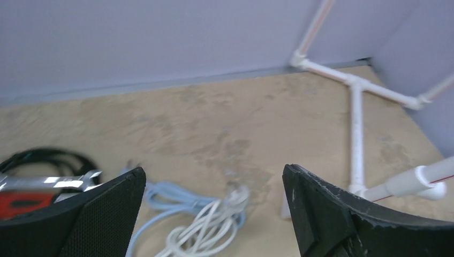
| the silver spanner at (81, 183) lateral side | Left |
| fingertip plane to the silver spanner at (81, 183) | 0.109 m |
